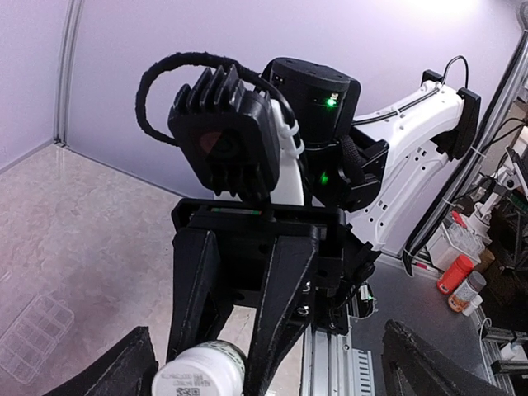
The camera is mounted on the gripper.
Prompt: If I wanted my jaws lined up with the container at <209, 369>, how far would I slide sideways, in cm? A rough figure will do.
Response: 2cm left.

